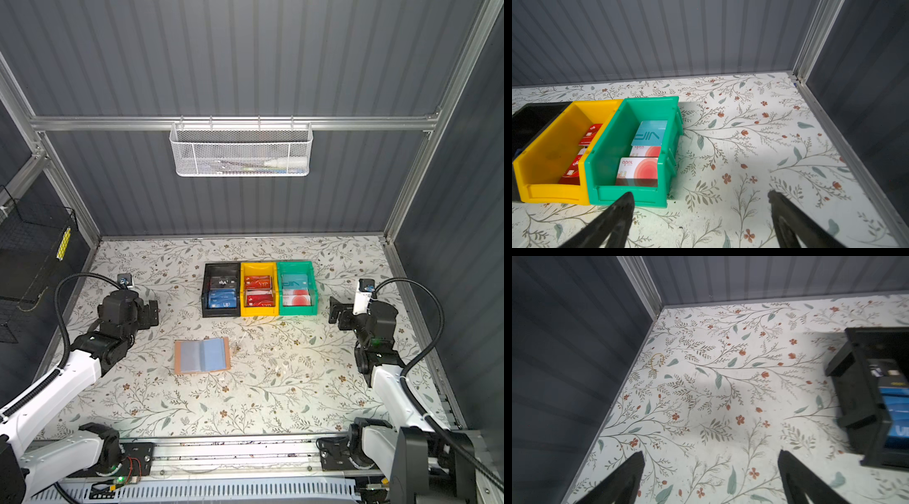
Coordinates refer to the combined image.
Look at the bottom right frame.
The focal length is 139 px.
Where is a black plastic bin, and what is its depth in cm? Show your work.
Position in the image: (860, 388)
Edges: (867, 327), (867, 465)
Size in the image = 465 − 327 = 138 px
Actual size ≈ 18.0 cm
Distance from the camera = focal length × actual size / size in the image = 139 × 18.0 / 138 = 18.1 cm
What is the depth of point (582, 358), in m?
0.300
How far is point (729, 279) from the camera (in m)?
0.405
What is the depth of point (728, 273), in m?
0.393
